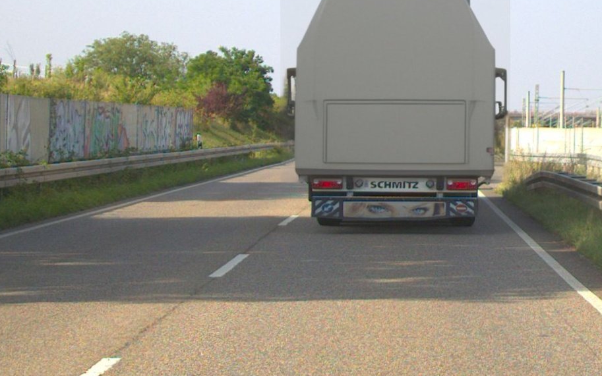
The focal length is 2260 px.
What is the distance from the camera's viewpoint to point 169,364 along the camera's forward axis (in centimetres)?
1424

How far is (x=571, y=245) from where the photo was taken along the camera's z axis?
29050 mm

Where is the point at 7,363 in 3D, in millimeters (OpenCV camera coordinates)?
(-1827, 1090, 14202)

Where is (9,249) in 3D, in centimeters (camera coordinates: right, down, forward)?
(-342, 72, 2675)

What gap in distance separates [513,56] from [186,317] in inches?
547

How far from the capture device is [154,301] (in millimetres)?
19074

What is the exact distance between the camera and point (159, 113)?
7557 centimetres

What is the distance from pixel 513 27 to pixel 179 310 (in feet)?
44.0

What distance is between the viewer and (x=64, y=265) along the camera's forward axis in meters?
24.1

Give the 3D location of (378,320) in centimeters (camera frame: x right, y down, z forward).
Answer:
(60, 102, 1759)

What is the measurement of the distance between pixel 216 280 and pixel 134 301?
292 centimetres

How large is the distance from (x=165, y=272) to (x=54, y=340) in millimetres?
7142

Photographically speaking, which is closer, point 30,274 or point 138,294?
point 138,294

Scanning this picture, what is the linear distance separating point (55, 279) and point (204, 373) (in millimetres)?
8280

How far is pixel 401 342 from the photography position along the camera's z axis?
1568 centimetres

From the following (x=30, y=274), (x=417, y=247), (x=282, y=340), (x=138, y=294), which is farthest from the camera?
(x=417, y=247)

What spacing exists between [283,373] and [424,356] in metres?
1.36

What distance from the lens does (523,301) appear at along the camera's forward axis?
64.3 ft

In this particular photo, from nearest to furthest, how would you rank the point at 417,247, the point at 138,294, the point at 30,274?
the point at 138,294 < the point at 30,274 < the point at 417,247

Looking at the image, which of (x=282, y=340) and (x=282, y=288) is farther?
(x=282, y=288)

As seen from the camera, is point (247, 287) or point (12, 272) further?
point (12, 272)

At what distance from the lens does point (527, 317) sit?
1798cm

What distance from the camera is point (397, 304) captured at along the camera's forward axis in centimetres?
1903
